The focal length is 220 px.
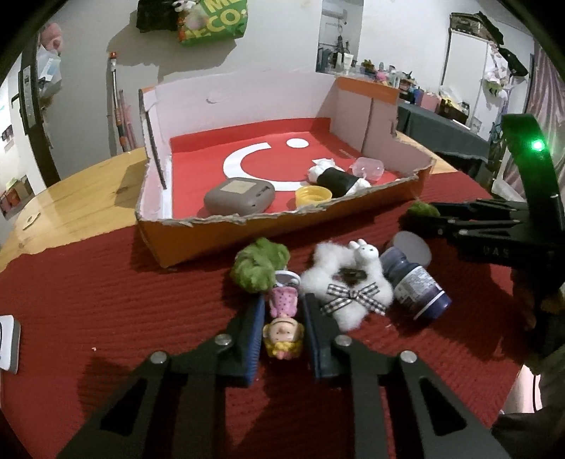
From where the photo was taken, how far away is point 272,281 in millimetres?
117

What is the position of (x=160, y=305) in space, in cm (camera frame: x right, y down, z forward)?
(-7.8, 4.3, 12.3)

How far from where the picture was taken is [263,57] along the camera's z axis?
0.79 metres

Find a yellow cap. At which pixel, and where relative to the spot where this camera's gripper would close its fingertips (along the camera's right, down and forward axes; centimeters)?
(313,194), offset (2.8, -7.3, 4.9)

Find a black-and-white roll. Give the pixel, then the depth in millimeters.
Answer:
[335,178], 182 millimeters

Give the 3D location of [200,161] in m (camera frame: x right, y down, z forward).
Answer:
(-0.096, -0.095, 0.237)

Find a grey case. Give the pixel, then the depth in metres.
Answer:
(240, 196), 0.149 metres

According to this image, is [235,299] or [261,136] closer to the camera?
[235,299]

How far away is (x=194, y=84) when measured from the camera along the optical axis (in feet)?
0.66

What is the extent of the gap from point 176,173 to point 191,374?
0.22 m

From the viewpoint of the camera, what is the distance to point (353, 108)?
253 millimetres

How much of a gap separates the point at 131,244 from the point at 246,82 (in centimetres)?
23.8

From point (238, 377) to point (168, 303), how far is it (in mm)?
85

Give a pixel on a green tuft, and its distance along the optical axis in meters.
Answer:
[260, 263], 0.120 meters

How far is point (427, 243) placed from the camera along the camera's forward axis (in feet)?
0.57

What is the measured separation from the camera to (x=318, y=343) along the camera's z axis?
7.8cm

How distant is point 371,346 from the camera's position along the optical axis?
115mm

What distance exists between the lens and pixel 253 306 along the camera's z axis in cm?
10.4

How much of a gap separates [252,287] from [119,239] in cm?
13.9

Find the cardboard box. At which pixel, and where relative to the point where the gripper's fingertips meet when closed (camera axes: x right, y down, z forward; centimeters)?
(247, 226), offset (-1.9, -4.3, -0.5)

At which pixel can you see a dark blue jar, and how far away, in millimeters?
(415,282), 118 millimeters

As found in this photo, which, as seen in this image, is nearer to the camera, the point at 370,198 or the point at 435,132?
the point at 370,198

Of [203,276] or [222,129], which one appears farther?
[222,129]
